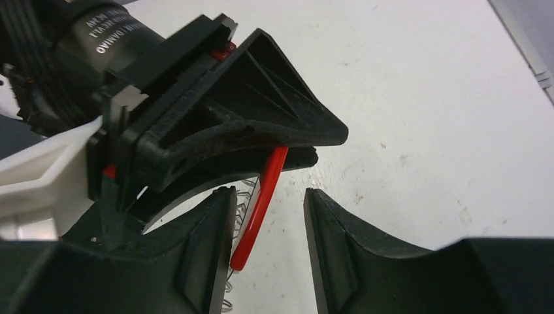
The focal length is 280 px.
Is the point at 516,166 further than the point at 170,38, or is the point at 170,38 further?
the point at 516,166

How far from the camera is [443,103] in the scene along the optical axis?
47.3 centimetres

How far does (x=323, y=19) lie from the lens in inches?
21.07

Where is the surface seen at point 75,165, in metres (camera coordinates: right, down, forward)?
(-0.068, 0.003, 0.096)

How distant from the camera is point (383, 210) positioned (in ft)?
1.44

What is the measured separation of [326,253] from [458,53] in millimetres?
541

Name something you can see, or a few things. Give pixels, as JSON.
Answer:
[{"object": "keyring", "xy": [264, 180]}]

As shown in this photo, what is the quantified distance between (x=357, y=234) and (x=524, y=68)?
0.59m

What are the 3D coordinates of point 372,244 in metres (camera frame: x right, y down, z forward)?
(0.025, 0.022, 0.071)

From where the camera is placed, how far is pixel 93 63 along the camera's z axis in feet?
0.37

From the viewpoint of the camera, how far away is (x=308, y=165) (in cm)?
19.3

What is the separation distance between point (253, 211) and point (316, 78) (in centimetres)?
41.2

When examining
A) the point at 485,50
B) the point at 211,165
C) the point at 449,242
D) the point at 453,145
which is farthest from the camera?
the point at 485,50

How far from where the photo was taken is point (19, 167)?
85 mm

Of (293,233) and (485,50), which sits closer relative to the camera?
(293,233)

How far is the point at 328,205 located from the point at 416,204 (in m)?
0.39

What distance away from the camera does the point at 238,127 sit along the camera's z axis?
0.376 ft

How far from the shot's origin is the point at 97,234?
46.4 centimetres
